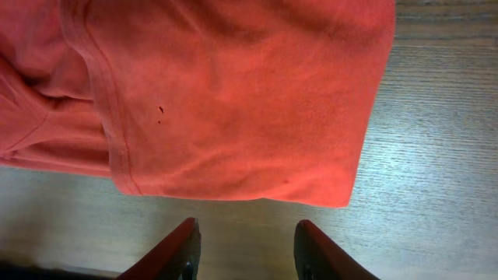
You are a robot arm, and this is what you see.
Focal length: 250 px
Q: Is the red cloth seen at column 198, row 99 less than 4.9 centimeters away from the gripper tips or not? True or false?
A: False.
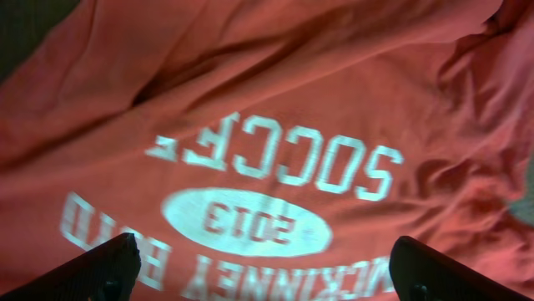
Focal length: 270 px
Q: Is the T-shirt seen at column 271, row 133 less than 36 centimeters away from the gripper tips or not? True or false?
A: True.
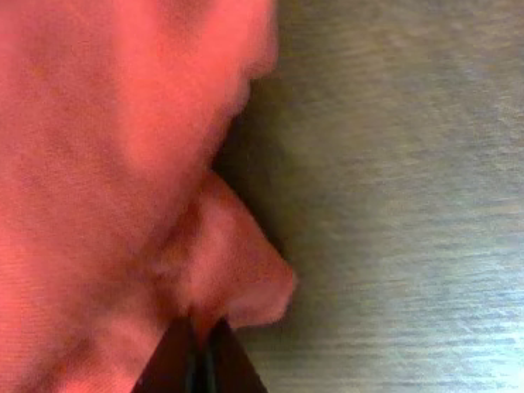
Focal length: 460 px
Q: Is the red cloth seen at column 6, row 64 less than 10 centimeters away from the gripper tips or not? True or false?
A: True.
